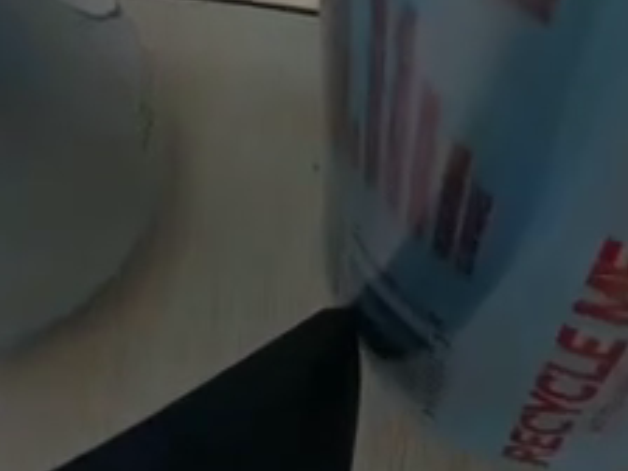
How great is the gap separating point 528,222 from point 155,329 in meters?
0.093

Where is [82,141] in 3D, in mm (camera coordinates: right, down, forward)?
(-28, -12, 124)

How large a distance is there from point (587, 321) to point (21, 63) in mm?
67

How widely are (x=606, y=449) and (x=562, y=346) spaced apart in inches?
1.16

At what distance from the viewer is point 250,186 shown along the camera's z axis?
15.6cm

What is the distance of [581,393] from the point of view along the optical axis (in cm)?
8.9

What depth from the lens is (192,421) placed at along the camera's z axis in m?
0.079

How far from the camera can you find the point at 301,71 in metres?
0.163

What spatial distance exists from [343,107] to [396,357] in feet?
0.115

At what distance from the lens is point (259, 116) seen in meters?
0.160

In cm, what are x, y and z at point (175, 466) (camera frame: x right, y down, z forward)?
(-1.0, 1.7, 7.1)

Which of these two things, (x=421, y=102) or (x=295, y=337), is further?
(x=295, y=337)

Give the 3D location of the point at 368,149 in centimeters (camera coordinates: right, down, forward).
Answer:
(0.5, -0.7, 7.9)

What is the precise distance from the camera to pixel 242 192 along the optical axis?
15.6cm

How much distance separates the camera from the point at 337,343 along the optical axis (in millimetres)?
96

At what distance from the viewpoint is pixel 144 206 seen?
14.9 cm

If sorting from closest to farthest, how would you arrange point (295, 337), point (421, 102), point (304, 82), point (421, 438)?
point (421, 102), point (295, 337), point (421, 438), point (304, 82)

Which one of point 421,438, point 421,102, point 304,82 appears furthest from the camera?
point 304,82

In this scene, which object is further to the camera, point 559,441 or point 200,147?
point 200,147

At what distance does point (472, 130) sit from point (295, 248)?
89 millimetres

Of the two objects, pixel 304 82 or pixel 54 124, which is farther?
pixel 304 82

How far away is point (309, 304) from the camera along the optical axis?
0.483ft

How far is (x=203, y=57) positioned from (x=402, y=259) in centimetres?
9.0
